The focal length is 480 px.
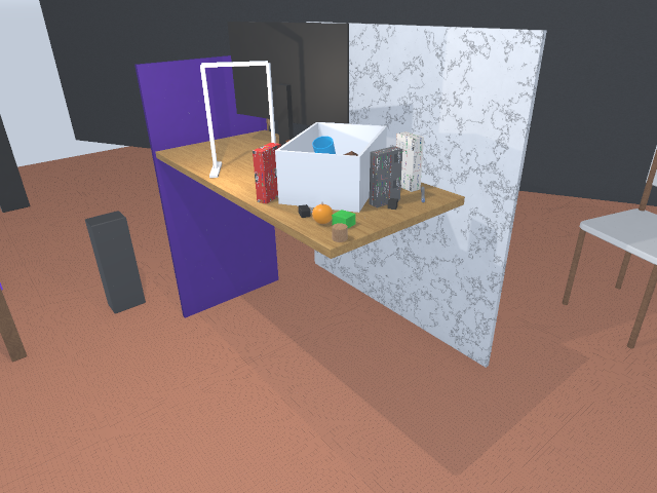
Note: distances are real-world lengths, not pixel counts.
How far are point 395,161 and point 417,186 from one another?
179 mm

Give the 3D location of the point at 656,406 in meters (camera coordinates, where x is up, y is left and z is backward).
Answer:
(-0.622, -1.278, -1.875)

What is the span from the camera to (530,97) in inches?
61.72

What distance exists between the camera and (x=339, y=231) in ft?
4.11

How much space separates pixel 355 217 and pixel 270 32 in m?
0.89

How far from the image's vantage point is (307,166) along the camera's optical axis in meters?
1.42

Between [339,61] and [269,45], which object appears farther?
[269,45]

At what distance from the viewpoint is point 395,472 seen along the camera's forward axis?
163.4 cm

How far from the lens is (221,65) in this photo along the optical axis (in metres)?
1.64

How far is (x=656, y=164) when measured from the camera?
7.533 feet

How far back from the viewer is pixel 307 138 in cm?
165.6

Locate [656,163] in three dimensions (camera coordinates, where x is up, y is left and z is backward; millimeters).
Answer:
(394, -1564, -2294)

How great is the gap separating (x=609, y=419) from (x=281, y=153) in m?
1.57

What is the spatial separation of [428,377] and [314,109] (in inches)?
46.97

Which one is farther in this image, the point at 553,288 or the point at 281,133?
the point at 553,288

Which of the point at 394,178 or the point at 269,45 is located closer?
the point at 394,178

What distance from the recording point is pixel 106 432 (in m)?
1.81
